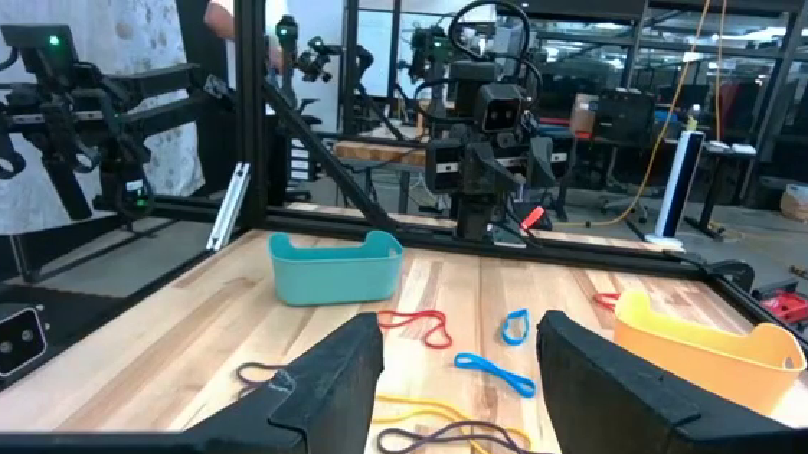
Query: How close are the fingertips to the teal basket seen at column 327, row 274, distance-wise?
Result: approx. 42.7 cm
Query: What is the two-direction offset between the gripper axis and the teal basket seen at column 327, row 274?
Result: left by 11.7 cm, down by 14.7 cm
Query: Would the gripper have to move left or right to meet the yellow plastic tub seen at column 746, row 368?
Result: right
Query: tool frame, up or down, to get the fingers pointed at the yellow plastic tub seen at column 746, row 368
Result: down
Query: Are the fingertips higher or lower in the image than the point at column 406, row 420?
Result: higher
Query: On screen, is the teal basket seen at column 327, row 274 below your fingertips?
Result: no
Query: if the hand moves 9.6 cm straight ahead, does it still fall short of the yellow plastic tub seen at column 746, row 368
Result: yes
